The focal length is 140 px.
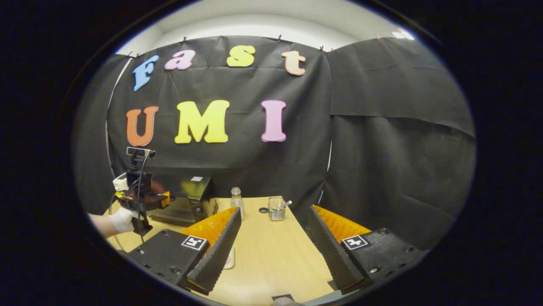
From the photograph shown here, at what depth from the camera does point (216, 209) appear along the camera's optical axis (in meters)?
0.640

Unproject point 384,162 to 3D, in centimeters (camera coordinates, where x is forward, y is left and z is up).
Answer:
(50.6, -57.4, -3.7)

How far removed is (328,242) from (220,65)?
1.072 m

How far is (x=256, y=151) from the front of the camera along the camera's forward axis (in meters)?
0.815

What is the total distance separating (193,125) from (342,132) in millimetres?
939

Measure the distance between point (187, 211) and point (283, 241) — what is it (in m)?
0.432

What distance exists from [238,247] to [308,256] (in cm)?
26.9

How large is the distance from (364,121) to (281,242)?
0.806m

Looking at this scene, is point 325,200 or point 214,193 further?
point 325,200

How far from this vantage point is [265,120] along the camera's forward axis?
796 millimetres

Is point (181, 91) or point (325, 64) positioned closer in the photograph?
point (181, 91)

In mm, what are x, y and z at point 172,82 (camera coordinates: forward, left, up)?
(571, 654, 555)

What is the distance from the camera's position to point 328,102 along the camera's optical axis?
0.845 meters

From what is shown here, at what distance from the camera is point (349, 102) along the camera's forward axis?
0.696 metres

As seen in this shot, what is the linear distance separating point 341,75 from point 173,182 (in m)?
1.296

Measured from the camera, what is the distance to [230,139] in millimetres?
776

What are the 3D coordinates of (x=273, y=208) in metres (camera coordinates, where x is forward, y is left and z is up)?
(0.597, -0.008, -0.275)

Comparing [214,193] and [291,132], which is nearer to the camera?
[214,193]

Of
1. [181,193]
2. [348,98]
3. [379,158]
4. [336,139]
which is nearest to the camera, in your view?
[181,193]

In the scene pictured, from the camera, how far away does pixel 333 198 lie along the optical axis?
2.781 ft

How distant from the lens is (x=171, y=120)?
2.060ft

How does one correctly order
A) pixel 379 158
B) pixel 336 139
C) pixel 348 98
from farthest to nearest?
pixel 336 139 → pixel 348 98 → pixel 379 158

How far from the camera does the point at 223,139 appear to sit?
76.9cm
